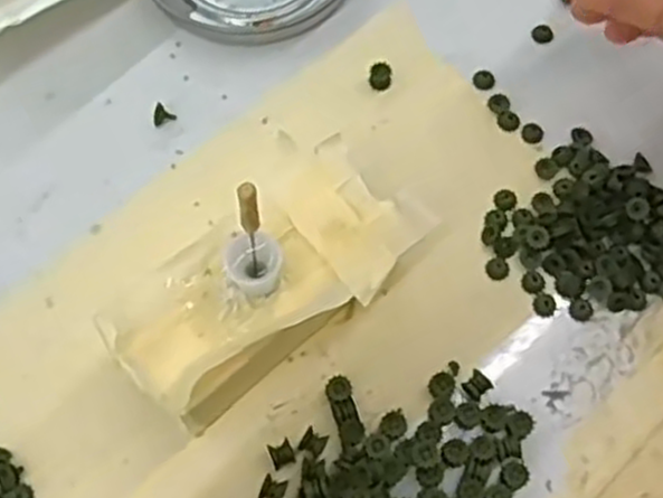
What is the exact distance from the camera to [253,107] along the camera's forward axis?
28.2cm

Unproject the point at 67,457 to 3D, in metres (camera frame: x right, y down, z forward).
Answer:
(-0.076, 0.059, 0.248)

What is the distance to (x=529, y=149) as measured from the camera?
0.905ft

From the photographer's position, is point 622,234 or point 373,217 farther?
point 622,234

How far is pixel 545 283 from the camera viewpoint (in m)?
0.261

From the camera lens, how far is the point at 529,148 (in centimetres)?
27.6

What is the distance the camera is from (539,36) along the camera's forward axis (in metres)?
0.288

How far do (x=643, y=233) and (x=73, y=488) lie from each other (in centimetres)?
18.5

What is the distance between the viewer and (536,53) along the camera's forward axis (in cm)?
28.7

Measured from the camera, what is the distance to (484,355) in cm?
25.4

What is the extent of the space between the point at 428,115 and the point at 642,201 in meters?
0.073

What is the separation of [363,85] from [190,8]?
0.067m

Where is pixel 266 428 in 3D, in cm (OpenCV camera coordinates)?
(-1.9, 5.2, 24.9)

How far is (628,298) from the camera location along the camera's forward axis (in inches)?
10.08

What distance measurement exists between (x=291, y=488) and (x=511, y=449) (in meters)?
0.063

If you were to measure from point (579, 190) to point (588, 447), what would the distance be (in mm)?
77

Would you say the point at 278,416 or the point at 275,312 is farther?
the point at 278,416

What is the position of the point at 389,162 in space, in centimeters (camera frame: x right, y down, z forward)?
(1.9, -2.8, 27.4)

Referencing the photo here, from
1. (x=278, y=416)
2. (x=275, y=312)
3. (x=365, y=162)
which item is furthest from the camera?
(x=365, y=162)

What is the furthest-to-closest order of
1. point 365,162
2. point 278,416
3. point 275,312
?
point 365,162 > point 278,416 > point 275,312

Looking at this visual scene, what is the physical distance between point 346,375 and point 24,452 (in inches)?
3.72

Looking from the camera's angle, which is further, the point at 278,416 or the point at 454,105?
the point at 454,105

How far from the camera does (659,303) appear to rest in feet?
0.851
